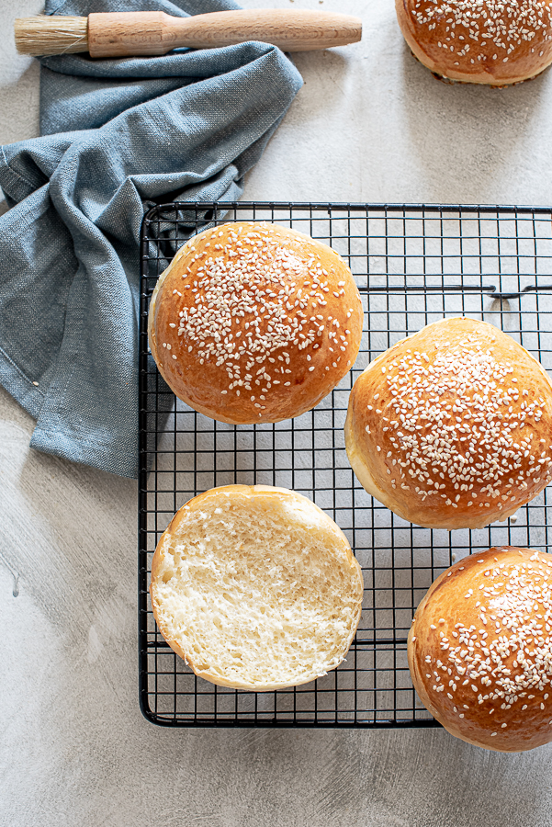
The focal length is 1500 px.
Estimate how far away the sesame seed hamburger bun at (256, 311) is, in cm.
70.5
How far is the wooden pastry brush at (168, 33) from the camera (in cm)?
76.6
